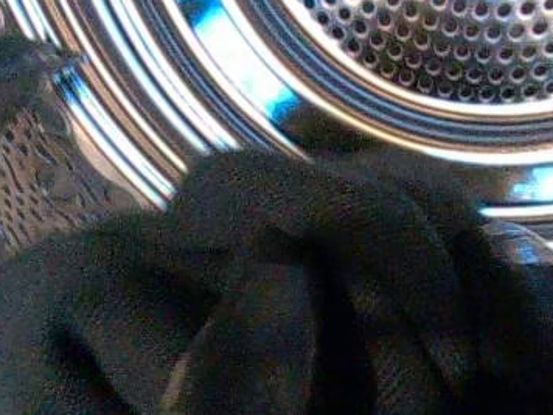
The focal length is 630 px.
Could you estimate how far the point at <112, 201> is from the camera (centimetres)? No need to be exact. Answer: ~41 centimetres
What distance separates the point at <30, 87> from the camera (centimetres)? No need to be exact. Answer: ~38 centimetres
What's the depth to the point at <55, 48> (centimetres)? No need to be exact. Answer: ~39 centimetres
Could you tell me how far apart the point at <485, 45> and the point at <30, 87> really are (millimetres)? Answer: ~281 millimetres
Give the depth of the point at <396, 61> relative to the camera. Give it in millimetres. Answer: ~421 millimetres
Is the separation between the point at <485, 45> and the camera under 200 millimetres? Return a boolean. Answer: False
